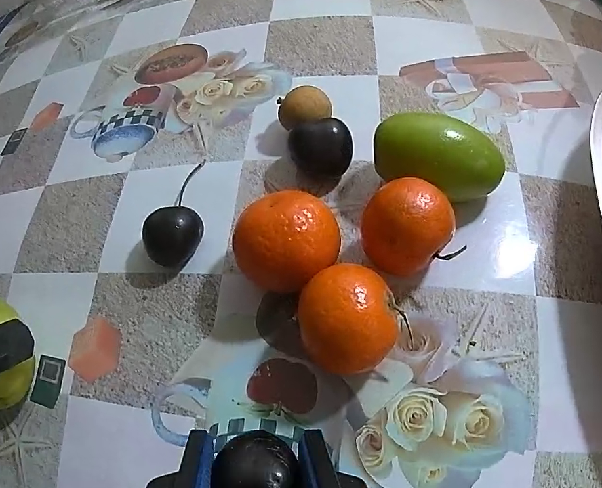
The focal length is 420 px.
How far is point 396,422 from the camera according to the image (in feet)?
0.454

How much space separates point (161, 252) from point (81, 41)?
0.888 ft

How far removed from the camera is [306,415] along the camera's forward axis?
0.144 metres

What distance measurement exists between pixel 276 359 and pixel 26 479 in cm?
14.0

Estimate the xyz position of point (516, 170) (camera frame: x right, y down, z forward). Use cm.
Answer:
(10.5, -4.1, 18.2)

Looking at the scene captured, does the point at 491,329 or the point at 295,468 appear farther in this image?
the point at 491,329

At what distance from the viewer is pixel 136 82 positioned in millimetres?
257

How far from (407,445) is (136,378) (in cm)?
11.4

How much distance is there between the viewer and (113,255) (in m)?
0.193

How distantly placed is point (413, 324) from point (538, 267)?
6.4cm

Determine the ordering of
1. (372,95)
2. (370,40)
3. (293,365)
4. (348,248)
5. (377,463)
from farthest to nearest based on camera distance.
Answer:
(370,40) > (372,95) > (348,248) > (293,365) > (377,463)

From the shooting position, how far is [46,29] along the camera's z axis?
352mm

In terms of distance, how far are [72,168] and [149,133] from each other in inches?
2.17

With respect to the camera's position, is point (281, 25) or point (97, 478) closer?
point (97, 478)

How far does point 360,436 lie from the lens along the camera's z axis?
13.8 cm

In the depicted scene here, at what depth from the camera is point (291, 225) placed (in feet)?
0.477

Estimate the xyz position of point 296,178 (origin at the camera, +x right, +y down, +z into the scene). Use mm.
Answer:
(-2, -31, 195)

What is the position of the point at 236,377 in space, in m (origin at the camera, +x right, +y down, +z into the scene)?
(-0.025, 0.052, 0.155)

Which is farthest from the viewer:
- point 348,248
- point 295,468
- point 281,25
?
point 281,25

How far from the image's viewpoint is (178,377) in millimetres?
158

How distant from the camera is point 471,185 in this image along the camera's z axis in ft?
0.522

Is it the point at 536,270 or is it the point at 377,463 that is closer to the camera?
the point at 377,463
